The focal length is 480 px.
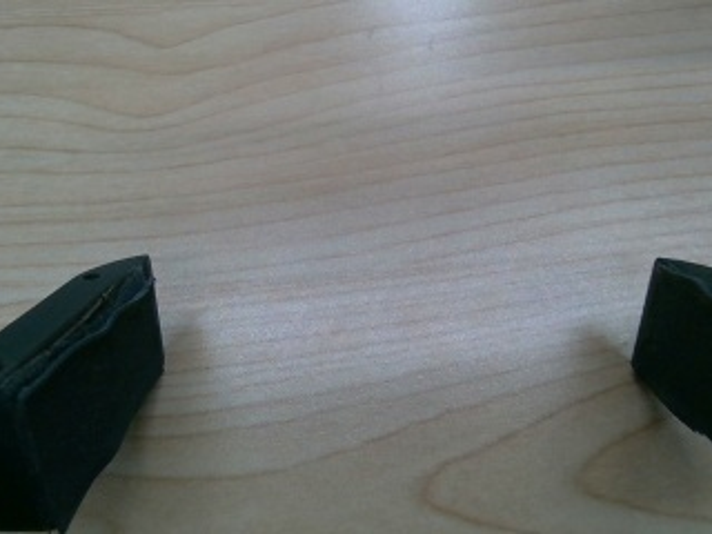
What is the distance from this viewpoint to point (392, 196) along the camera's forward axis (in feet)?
0.377

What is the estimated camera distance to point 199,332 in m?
0.101

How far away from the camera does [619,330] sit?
0.102 meters

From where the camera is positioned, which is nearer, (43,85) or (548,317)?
(548,317)

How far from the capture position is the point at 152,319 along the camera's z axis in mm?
80

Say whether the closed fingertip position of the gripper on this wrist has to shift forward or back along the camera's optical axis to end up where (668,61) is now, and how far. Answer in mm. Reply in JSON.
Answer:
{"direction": "forward", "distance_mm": 21}

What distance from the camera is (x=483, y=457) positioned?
0.300 ft

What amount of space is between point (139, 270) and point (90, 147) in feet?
0.203

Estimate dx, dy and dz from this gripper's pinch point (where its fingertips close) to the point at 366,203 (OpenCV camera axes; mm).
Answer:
(-6, -17, 2)

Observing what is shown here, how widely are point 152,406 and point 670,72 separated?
0.503 feet

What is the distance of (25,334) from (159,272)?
0.048 meters

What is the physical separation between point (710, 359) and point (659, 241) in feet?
0.151

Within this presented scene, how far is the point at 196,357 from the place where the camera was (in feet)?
0.325

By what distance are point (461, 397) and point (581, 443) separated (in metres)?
0.024

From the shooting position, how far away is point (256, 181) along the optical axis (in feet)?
0.382

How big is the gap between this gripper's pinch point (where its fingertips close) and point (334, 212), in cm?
2.0

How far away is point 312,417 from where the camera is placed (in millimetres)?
94

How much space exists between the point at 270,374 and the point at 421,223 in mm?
48

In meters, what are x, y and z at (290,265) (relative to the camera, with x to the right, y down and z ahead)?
(-0.015, 0.000, 0.108)

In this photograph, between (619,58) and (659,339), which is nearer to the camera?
(659,339)

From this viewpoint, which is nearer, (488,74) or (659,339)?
(659,339)

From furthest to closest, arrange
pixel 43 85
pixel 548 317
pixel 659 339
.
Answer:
pixel 43 85 → pixel 548 317 → pixel 659 339

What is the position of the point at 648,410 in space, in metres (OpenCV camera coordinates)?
(0.057, 0.028, 0.095)

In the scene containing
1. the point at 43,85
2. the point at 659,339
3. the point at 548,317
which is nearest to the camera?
the point at 659,339

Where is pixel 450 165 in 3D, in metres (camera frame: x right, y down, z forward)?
(0.023, -0.025, 0.119)

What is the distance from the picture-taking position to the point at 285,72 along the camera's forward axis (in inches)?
5.14

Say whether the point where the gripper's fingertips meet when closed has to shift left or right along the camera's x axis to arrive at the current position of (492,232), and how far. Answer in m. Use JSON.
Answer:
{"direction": "right", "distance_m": 0.023}
